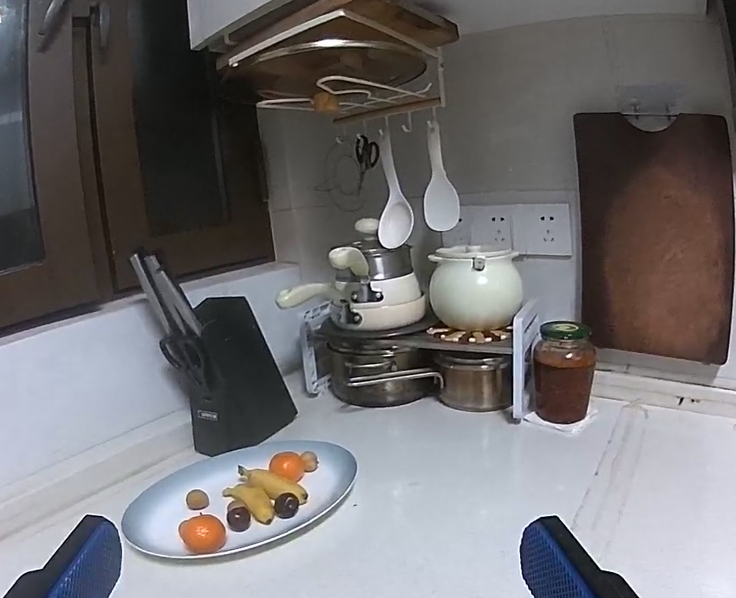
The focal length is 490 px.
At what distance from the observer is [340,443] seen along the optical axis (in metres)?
0.709

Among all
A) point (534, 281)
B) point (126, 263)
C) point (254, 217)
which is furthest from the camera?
point (254, 217)

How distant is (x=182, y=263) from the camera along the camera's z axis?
0.810 m

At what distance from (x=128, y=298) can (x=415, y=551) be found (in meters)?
0.566

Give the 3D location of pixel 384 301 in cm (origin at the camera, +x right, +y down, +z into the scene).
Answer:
(2.9, 0.4, 82.2)

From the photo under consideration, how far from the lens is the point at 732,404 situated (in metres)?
0.639

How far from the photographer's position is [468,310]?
0.764 meters

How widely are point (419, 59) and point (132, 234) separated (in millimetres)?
523

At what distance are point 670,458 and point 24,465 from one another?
90.0 centimetres

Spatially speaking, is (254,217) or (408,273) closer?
(408,273)

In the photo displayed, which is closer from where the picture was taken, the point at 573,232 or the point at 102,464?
the point at 102,464

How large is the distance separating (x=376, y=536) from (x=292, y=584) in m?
0.112

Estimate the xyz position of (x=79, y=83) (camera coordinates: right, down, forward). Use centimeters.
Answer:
(-44.2, -37.1, 62.7)

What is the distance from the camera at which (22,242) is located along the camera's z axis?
55.4cm

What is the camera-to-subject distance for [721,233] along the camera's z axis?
60.8cm

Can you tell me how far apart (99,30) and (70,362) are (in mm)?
545

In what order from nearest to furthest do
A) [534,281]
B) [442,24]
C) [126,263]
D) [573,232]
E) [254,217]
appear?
1. [442,24]
2. [126,263]
3. [573,232]
4. [534,281]
5. [254,217]

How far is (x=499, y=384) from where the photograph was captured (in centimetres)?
77.5

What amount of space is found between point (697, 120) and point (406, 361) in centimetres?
65.0

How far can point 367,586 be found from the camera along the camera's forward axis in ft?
1.306

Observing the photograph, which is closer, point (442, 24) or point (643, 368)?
point (442, 24)

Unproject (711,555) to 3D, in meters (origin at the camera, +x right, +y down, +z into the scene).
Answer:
(0.369, 0.240, 0.358)

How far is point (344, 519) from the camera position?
515 millimetres
